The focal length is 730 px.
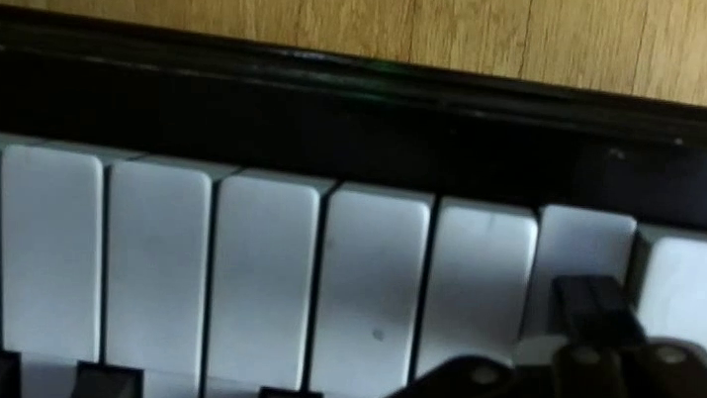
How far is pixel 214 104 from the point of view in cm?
17.7

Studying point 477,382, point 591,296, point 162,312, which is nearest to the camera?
point 477,382

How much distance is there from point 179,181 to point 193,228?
0.034ft

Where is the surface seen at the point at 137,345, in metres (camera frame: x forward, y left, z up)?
(0.172, 0.049, -0.034)

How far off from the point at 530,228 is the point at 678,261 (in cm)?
3.3

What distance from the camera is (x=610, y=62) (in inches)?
33.07

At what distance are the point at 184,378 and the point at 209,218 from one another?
0.039 meters

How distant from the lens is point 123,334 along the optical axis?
0.172m

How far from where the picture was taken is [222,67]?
0.584ft

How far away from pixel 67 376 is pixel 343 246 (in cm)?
7.2

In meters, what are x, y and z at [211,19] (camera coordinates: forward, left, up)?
(0.926, 0.168, 0.216)

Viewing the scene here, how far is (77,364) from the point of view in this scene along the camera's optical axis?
17.5 centimetres

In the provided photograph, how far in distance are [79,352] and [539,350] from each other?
4.12 inches

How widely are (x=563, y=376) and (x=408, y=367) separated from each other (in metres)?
0.053

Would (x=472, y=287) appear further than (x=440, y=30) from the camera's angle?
No

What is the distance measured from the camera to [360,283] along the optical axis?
0.529ft

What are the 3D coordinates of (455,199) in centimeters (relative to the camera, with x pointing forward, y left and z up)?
(16.6, -2.4, 0.0)

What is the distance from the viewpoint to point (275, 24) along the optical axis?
911 mm

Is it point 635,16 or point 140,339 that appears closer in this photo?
point 140,339

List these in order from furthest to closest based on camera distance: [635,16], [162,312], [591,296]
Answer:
[635,16]
[162,312]
[591,296]

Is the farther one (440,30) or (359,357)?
(440,30)

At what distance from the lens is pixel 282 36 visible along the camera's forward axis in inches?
35.90

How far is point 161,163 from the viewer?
0.166m
